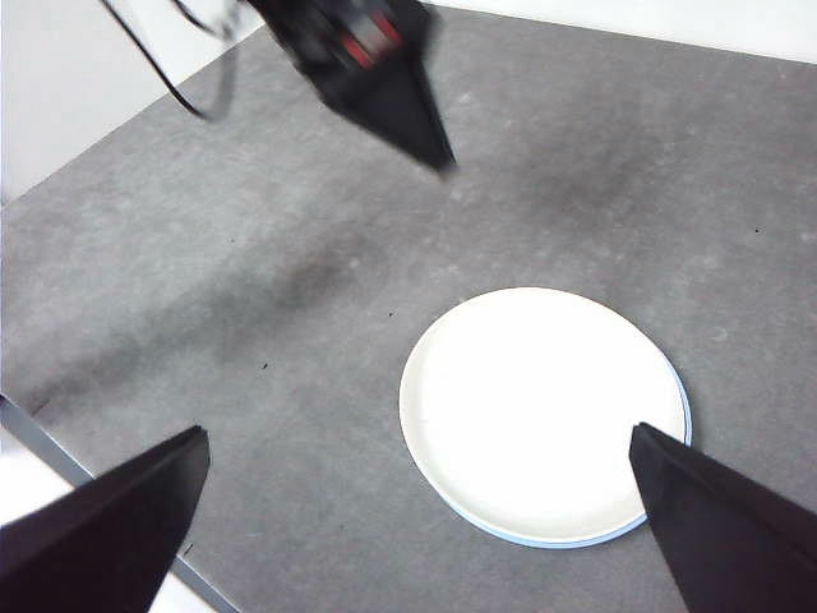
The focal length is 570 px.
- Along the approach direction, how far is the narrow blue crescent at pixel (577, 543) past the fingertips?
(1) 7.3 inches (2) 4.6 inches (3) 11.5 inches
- 1
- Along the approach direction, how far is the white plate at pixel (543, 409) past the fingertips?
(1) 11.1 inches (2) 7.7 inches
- 1
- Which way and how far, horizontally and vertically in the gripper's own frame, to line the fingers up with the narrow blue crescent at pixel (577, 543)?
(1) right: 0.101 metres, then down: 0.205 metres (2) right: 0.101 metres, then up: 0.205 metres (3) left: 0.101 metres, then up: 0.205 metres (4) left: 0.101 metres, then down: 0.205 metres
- 1
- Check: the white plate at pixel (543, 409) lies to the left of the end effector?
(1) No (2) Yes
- 1
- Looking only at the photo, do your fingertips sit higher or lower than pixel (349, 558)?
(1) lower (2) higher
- 2
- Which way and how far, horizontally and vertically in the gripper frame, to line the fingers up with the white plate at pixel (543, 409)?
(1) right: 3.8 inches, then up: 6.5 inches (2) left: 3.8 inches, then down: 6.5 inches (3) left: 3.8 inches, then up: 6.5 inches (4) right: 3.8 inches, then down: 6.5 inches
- 4
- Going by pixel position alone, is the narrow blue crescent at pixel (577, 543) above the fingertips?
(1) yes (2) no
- 2
